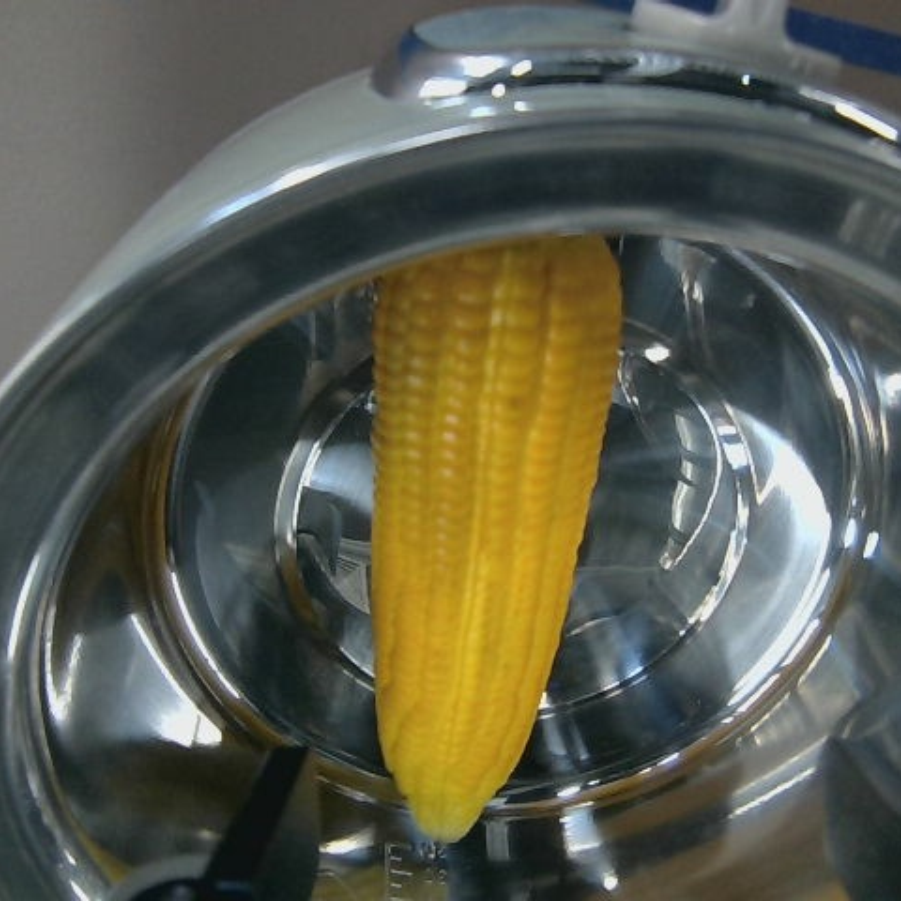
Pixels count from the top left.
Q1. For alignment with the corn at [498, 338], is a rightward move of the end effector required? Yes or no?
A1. No

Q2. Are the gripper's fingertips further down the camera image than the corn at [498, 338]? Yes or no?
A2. Yes

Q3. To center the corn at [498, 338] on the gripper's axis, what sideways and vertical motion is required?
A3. 12 mm to the left, 78 mm up

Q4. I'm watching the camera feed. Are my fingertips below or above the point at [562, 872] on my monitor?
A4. Above

